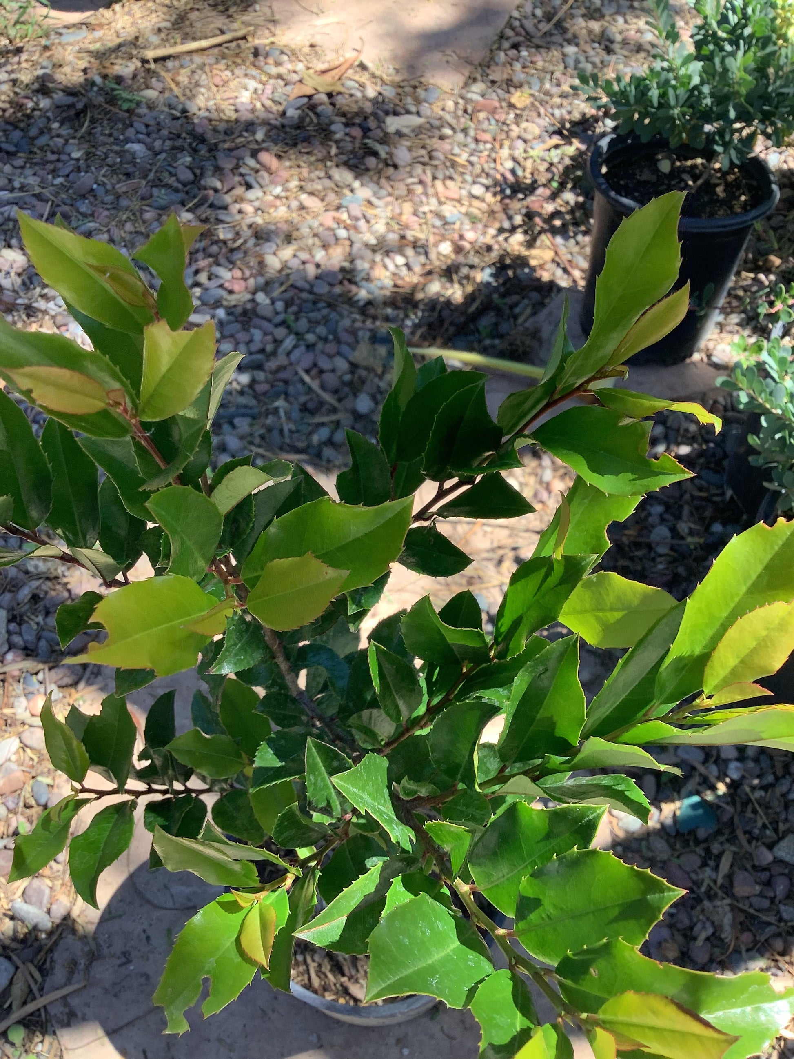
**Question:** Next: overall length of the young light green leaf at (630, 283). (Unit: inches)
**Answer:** Estimated 3.6 inches.

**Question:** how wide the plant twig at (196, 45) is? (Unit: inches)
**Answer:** The plant twig at (196, 45): about 0.5 inches.

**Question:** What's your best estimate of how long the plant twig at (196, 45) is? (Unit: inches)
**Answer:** I'd say 5.0 inches.

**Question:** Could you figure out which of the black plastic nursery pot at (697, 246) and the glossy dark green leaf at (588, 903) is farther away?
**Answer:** Probably the black plastic nursery pot.

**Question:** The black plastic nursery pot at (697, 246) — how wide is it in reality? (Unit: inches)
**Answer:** Just about 7.3 inches.

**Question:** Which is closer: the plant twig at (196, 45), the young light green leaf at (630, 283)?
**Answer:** Going with the young light green leaf.

